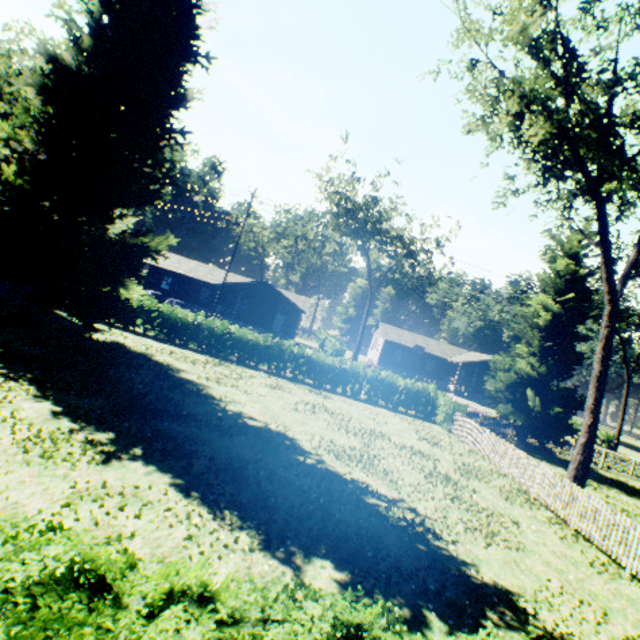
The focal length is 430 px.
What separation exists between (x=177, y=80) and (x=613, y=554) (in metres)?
24.1

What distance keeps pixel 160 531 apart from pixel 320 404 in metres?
15.2

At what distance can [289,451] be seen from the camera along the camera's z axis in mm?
13497

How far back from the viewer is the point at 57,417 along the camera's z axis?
11.0 m

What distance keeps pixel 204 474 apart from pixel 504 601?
6692 millimetres

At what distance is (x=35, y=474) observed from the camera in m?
8.24

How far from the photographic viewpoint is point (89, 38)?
1816 centimetres

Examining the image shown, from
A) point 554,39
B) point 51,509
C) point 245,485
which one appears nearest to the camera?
point 51,509

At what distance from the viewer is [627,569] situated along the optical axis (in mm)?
11298

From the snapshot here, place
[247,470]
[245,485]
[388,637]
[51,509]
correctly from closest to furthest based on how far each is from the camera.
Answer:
[388,637] < [51,509] < [245,485] < [247,470]

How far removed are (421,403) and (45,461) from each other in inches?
916

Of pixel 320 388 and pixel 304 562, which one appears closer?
pixel 304 562

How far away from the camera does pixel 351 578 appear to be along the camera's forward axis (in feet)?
25.1

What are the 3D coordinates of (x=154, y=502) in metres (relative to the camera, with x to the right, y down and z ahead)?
(-2.94, 3.32, 8.38)

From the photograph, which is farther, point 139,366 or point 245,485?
point 139,366

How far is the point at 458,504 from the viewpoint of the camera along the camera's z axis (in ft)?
42.8

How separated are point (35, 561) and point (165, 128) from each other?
21.0 m

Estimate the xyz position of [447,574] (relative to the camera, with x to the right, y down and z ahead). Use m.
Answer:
(2.60, 5.11, 8.67)

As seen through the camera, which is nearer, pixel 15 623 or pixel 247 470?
pixel 15 623

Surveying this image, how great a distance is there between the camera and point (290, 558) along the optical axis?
7766 millimetres

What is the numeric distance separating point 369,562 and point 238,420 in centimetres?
789

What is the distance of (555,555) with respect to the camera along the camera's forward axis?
1124 cm

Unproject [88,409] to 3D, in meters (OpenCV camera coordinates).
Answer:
(-5.98, 2.34, 12.16)
